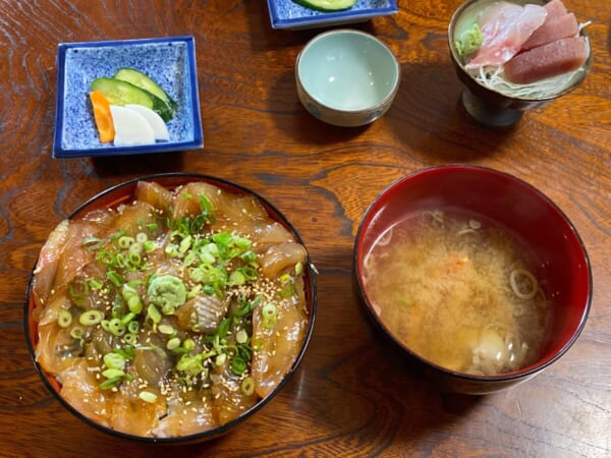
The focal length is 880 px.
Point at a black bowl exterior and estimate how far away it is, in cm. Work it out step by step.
Pixel: (123, 197)
Edges: (91, 425), (252, 191)
Span in the image = √((252 − 91)² + (425 − 191)²) = 284 px
Physical span ≈ 15.8 cm
Depth = focal length × physical span / span in the image = 880 × 15.8 / 284 = 49.0 cm
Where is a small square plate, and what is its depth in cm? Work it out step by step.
Pixel: (107, 63)
Edges: (55, 106), (197, 78)
Span in the image = √((197 − 55)² + (106 − 78)²) = 145 px
Physical span ≈ 9.5 cm
Depth = focal length × physical span / span in the image = 880 × 9.5 / 145 = 57.7 cm
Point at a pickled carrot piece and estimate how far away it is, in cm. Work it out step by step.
Pixel: (102, 116)
Edges: (96, 91), (108, 141)
Span in the image = √((108 − 96)² + (141 − 91)²) = 51 px
Physical span ≈ 3.3 cm
Depth = focal length × physical span / span in the image = 880 × 3.3 / 51 = 56.9 cm
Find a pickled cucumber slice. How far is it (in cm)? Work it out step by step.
Pixel: (130, 96)
Edges: (92, 81), (173, 113)
Span in the image = √((173 − 92)² + (113 − 81)²) = 87 px
Physical span ≈ 5.7 cm
Depth = focal length × physical span / span in the image = 880 × 5.7 / 87 = 57.7 cm
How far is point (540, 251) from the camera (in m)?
0.493
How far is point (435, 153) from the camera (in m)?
0.567
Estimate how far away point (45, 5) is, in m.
0.612
